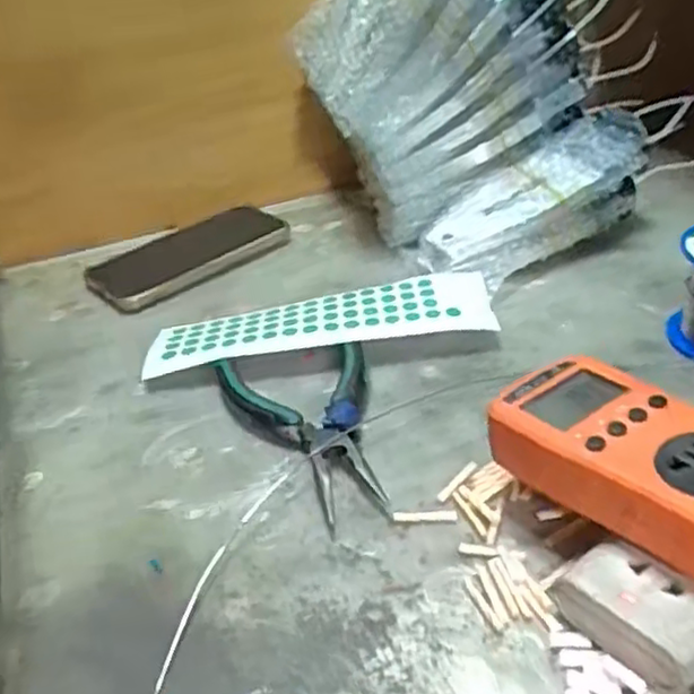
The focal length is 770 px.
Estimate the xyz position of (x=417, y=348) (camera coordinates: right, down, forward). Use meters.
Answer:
(0.044, 0.001, 0.478)

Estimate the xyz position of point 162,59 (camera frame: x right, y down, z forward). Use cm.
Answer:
(-14.8, -23.1, 64.4)

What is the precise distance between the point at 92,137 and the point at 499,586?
1.420 feet

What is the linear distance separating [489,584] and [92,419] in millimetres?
259

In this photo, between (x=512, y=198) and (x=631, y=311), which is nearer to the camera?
(x=631, y=311)

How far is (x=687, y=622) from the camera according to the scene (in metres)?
0.268

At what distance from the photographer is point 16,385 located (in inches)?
19.30

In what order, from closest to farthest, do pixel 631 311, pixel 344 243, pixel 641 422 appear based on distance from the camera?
1. pixel 641 422
2. pixel 631 311
3. pixel 344 243

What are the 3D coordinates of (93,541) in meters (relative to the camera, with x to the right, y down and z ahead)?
(-0.126, 0.097, 0.384)

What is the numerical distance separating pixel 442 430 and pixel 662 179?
33.6cm

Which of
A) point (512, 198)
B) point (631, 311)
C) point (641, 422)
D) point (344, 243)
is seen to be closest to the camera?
point (641, 422)

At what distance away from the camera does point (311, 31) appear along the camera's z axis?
2.126ft

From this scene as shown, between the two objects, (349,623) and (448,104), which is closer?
(349,623)

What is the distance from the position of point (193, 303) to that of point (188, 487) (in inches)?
7.64

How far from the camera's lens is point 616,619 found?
283 millimetres

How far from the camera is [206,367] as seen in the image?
1.573 ft

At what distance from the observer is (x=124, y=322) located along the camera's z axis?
0.549 meters

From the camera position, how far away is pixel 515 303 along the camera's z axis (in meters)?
0.522

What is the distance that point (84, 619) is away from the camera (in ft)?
1.119

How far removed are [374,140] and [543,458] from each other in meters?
0.321

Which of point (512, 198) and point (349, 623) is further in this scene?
point (512, 198)

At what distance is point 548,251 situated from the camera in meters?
0.548

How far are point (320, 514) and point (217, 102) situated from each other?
0.442 metres
